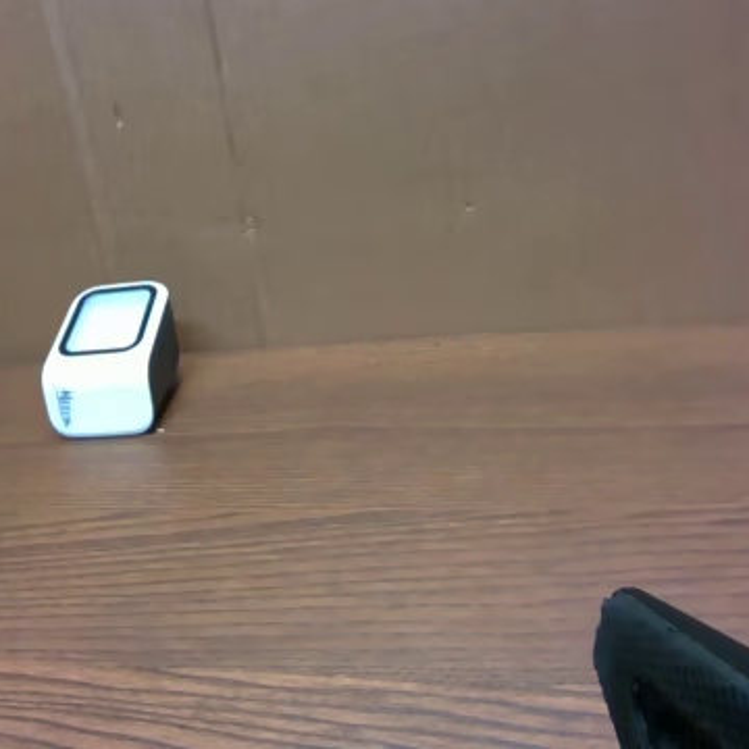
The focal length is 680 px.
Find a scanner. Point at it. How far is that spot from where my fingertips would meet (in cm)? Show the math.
Where the fingertips would meet: at (275, 620), depth ≈ 9.5 cm
Scanner: at (109, 358), depth ≈ 52.1 cm
Forward = object depth - fingertip depth = 52.1 - 9.5 = 42.6 cm
Right of the fingertips ≈ -12.9 cm
Down from the fingertips ≈ -4.5 cm
Straight-line distance = √(forward² + right² + down²) = √(42.6² + (-12.9)² + (-4.5)²) = 44.7 cm
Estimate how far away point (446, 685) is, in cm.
29.0
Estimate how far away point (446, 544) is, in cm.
36.9
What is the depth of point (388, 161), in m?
0.557
